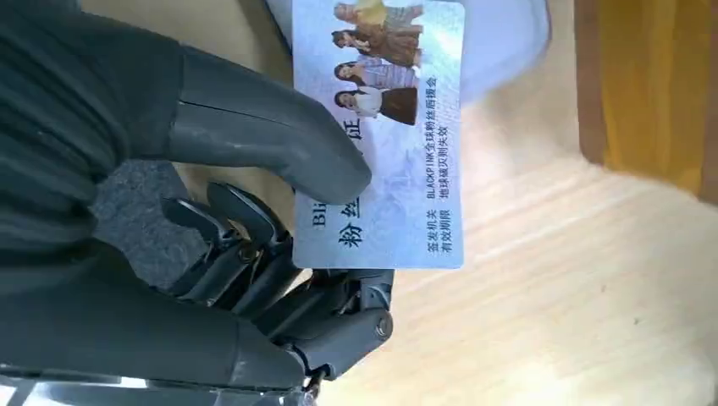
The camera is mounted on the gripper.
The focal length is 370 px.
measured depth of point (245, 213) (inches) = 6.5
